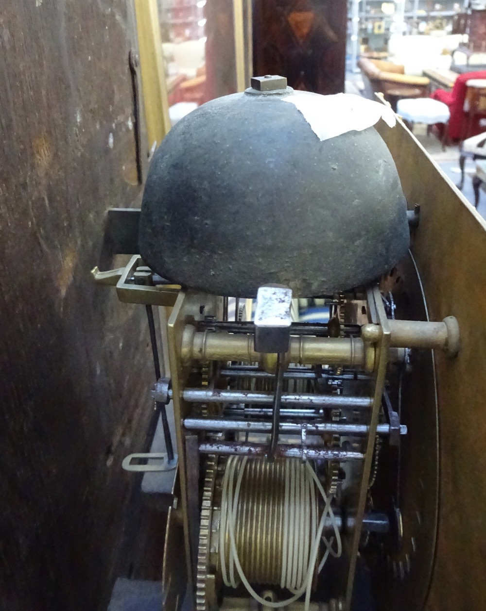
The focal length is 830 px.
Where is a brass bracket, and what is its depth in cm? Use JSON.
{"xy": [134, 288], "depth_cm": 42.4}
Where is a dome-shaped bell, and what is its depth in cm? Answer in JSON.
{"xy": [271, 199], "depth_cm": 36.2}
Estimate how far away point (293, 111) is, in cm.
38.0
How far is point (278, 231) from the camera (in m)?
0.363
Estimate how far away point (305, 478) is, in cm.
44.3
